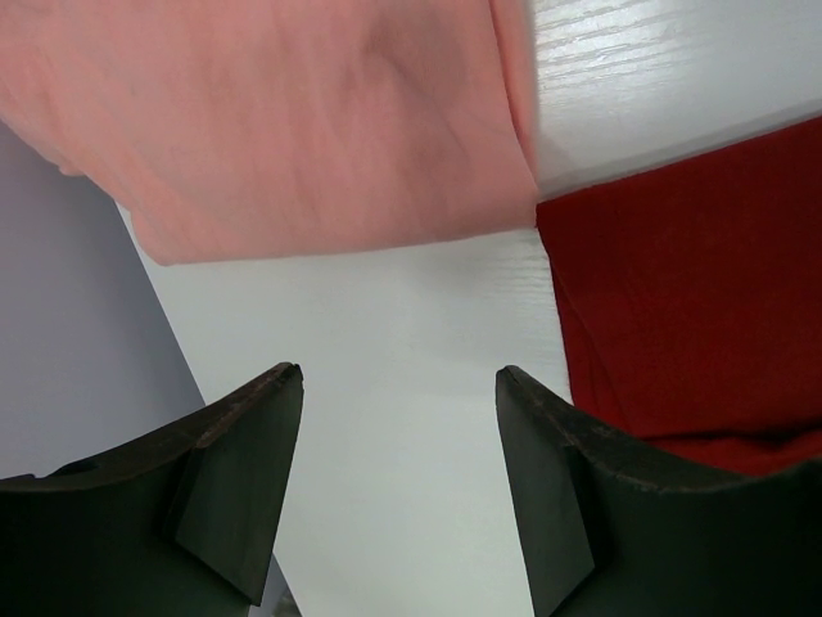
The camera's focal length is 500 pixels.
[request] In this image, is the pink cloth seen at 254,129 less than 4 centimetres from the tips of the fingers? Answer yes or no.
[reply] no
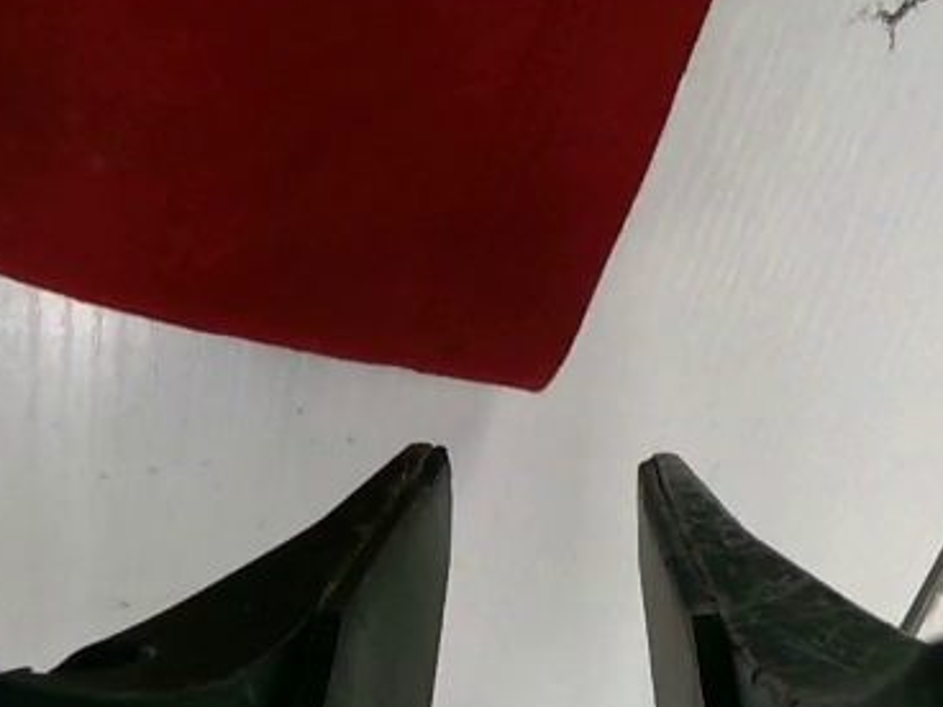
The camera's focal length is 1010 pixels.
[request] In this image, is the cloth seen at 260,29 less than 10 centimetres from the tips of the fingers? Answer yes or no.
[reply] yes
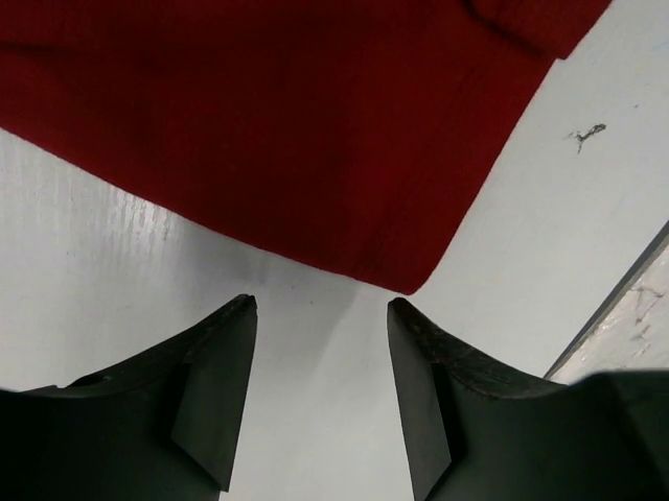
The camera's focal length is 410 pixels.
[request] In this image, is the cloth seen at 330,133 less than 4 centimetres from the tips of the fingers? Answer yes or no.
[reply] no
